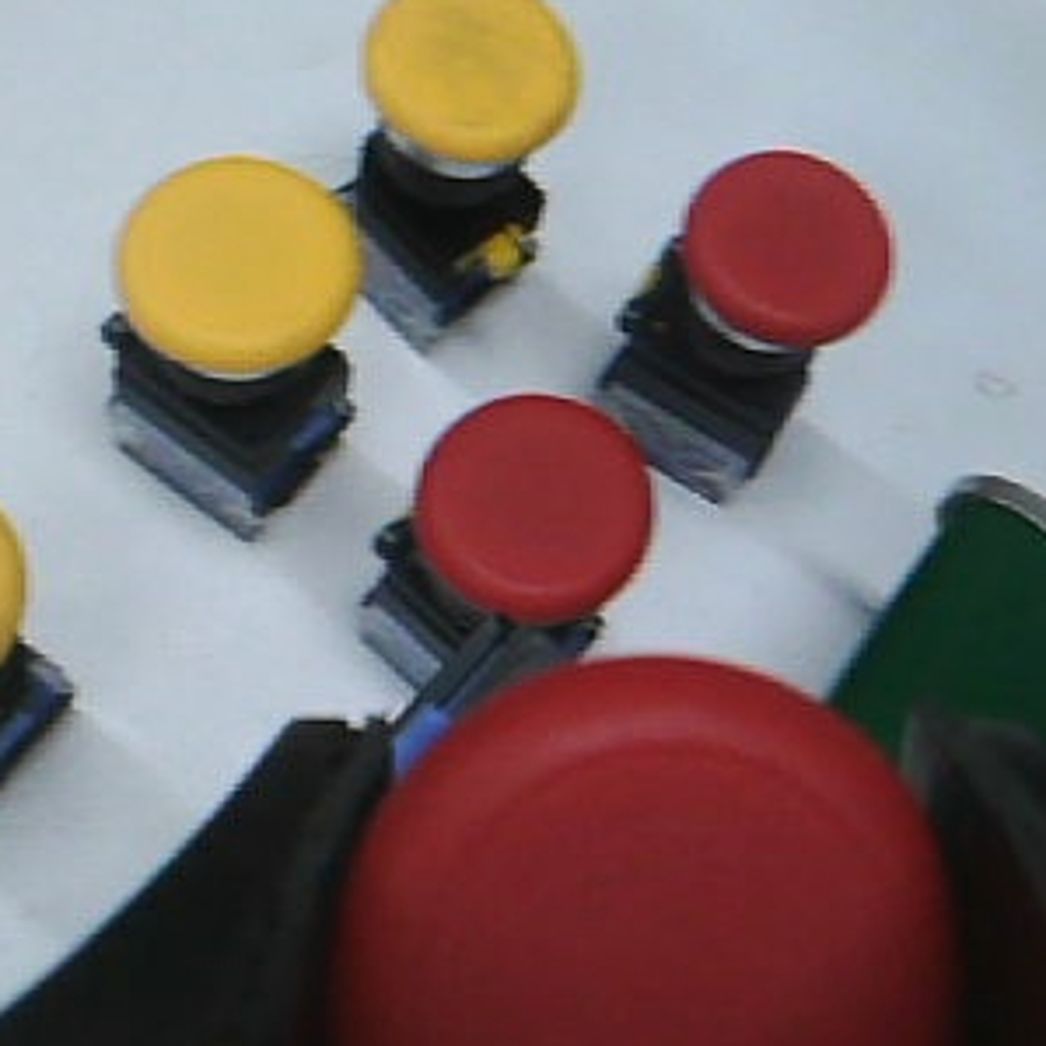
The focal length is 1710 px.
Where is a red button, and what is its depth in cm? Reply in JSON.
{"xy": [645, 974], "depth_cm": 10.0}
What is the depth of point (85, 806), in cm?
30.5
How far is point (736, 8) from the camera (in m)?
0.41
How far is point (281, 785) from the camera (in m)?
0.11
